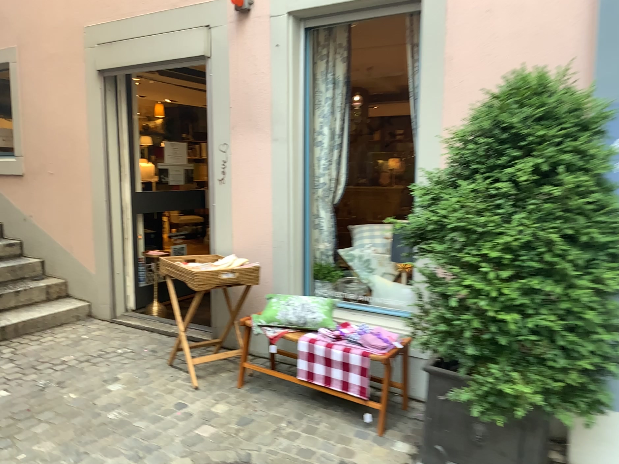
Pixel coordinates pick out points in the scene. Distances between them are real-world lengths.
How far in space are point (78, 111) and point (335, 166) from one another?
8.44 feet

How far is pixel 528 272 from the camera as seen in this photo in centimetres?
188

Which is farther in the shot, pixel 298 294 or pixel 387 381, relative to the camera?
pixel 298 294

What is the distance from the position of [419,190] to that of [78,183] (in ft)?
12.1

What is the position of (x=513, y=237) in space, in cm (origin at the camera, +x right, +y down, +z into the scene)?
(73, 2, 189)

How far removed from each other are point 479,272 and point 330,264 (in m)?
1.98

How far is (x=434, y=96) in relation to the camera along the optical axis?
121 inches

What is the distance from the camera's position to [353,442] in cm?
271

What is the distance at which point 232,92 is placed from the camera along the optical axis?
12.2ft

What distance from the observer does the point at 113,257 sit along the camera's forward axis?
187 inches

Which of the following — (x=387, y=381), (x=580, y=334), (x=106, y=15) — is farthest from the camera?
(x=106, y=15)

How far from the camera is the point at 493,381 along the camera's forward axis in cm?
201

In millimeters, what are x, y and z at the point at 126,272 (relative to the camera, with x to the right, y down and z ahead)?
(-1678, 369, 4810)

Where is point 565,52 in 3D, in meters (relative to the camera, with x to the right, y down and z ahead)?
(1.29, -0.91, 2.67)

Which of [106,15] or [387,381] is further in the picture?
[106,15]

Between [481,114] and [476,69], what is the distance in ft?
2.64

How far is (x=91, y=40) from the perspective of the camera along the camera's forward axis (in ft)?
14.7

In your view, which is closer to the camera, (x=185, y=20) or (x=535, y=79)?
(x=535, y=79)

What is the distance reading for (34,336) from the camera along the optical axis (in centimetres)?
425

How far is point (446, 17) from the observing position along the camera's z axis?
9.71 ft

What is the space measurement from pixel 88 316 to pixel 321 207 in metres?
2.53

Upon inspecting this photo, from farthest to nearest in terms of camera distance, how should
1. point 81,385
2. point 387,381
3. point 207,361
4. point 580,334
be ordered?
point 207,361 → point 81,385 → point 387,381 → point 580,334

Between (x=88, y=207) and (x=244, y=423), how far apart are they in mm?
2827
